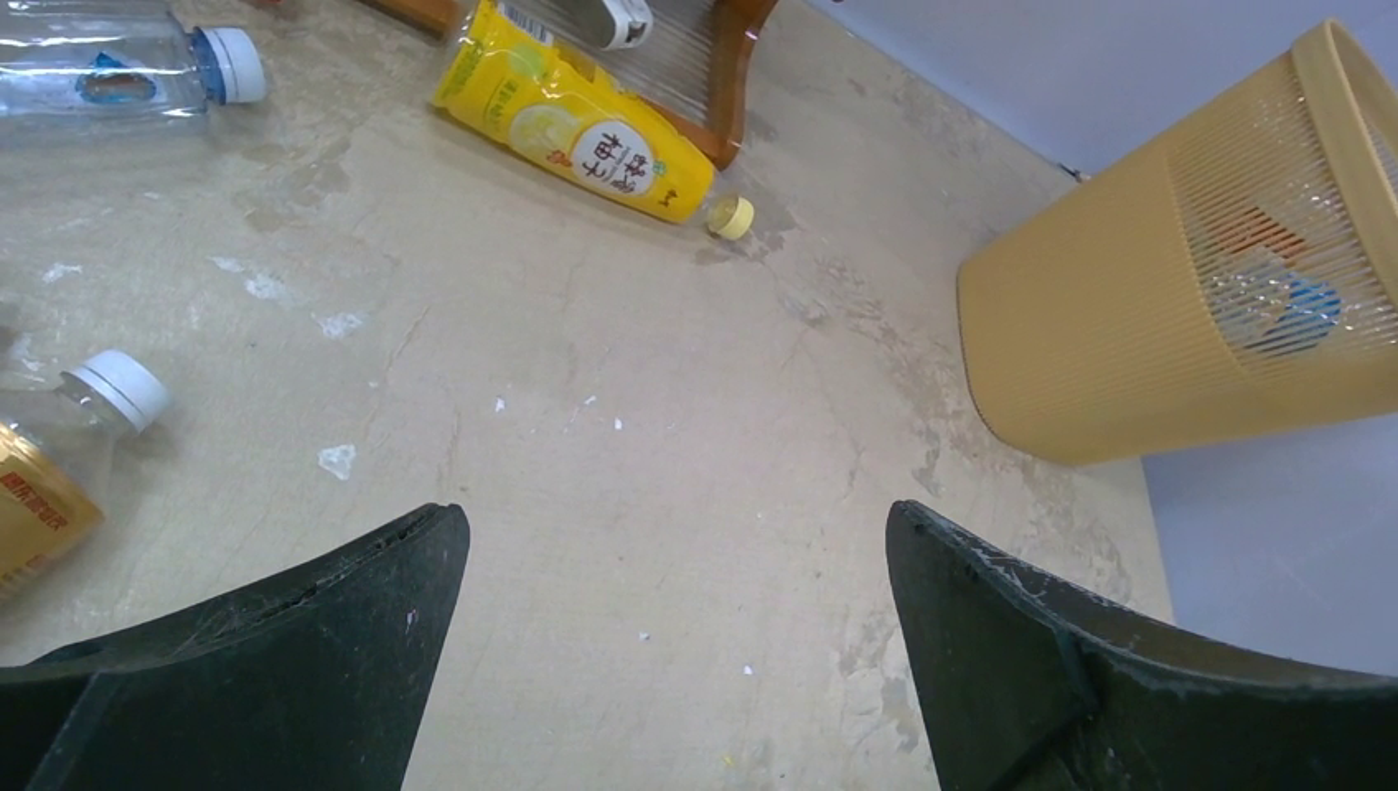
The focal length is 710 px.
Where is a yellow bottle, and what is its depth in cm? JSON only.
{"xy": [526, 91], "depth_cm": 38.7}
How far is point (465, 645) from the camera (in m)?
0.34
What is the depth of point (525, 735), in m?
0.34
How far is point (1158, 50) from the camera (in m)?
0.76
